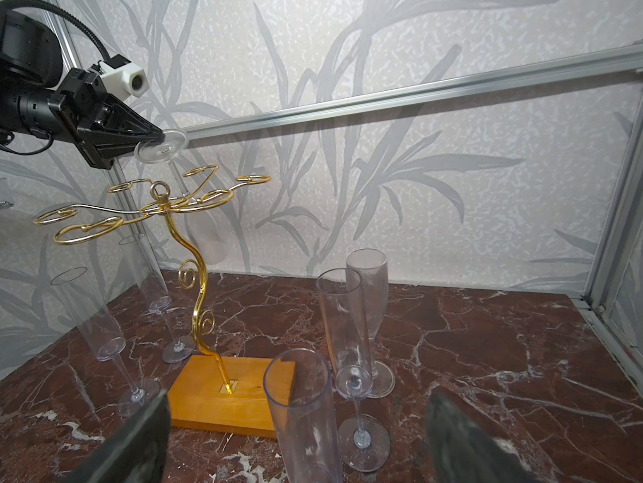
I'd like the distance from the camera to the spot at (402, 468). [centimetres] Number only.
35.4
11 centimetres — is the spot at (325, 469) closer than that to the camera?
No.
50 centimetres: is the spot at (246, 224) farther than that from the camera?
Yes.
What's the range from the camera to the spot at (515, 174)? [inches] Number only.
22.9
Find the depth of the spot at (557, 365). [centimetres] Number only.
46.3
